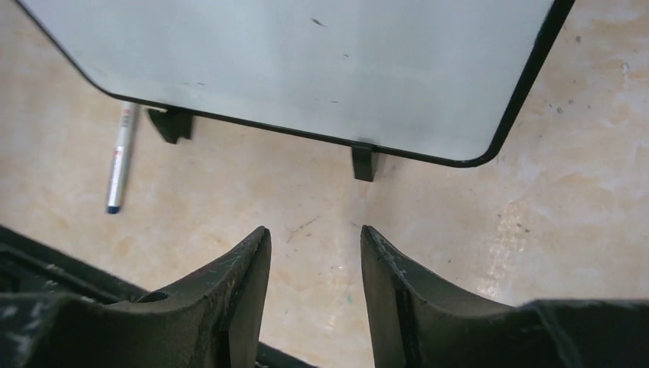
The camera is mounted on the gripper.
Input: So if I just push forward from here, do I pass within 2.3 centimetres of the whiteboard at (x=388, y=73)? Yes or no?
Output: No.
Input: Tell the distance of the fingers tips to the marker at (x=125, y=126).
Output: 22.9 centimetres.
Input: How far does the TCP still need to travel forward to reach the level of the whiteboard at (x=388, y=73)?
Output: 5.8 centimetres.
